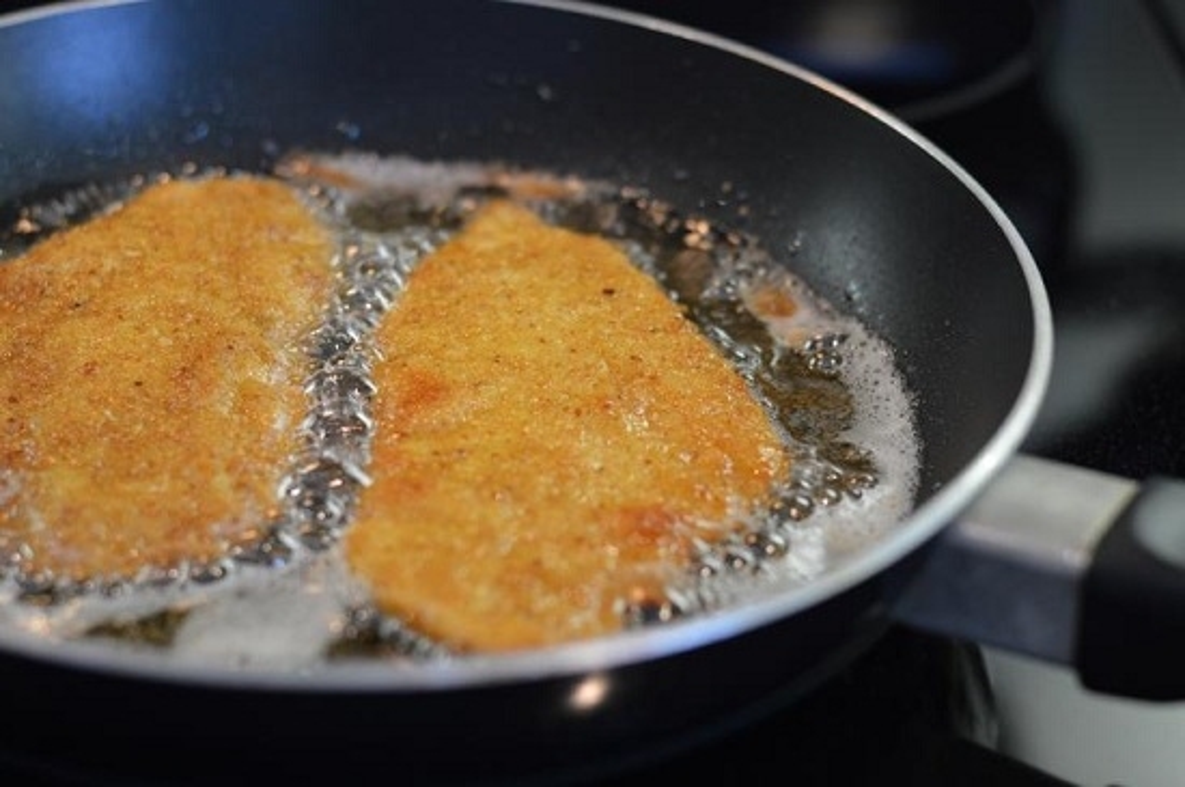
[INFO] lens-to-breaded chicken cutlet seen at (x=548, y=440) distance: 44.0 centimetres
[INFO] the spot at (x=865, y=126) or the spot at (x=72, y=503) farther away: the spot at (x=865, y=126)
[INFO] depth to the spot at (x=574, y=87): 53.5 centimetres
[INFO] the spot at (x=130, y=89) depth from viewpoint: 52.7 centimetres
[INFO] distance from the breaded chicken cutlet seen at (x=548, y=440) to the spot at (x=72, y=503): 9.8 centimetres
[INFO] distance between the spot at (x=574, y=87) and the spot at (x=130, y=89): 11.2 centimetres
